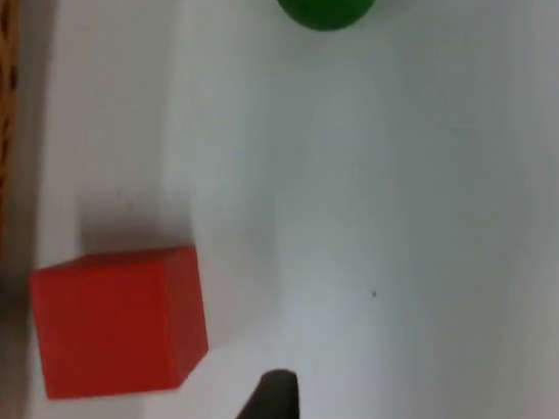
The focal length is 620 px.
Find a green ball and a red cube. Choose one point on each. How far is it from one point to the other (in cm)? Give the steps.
Green ball: pixel (324, 3), depth ≈ 24.2 cm
Red cube: pixel (113, 320), depth ≈ 22.9 cm
Offset in the image plane ≈ 14.3 cm
Depth offset = 24.2 − 22.9 = 1.3 cm
Distance = √(offset in the image plane² + depth offset²) = √(14.3² + 1.3²) = 14.4 cm
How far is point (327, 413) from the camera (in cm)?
27.8
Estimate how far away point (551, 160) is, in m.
0.27
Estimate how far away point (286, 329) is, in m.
0.28
